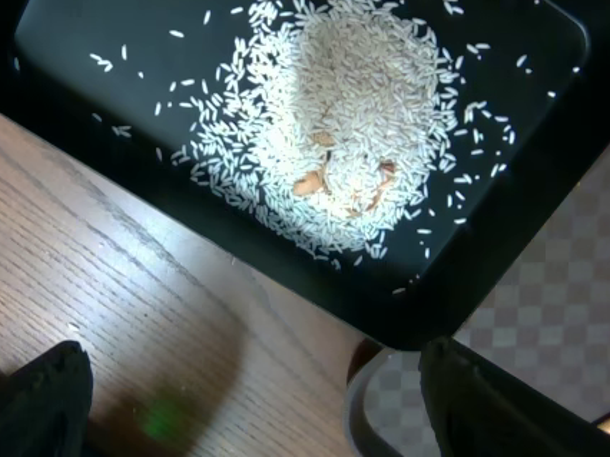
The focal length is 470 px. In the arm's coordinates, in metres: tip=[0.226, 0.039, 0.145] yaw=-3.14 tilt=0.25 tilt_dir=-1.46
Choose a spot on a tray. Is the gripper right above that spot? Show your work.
Tray: pixel (49, 3)
Where the gripper would land: (257, 204)
Error right in the picture ≈ -0.105 m
Error up in the picture ≈ 0.100 m
Picture right, in the arm's axes = (cos(yaw), sin(yaw)) = (cos(-3.14), sin(-3.14)) = (-1.000, -0.002)
Picture up, in the arm's axes = (-sin(yaw), cos(yaw)) = (0.002, -1.000)
Move = error right * picture right + error up * picture up = -0.105 * (-1.000, -0.002) + 0.100 * (0.002, -1.000) = (0.105, -0.100) m
Target = tip + move = (0.226, 0.039) + (0.105, -0.100) = (0.331, -0.061) m
Length of the move = sqrt(0.105^2 + (-0.100)^2) = 0.145 m
Lined up (within 0.02 m)? 0.145 >= 0.02, so no
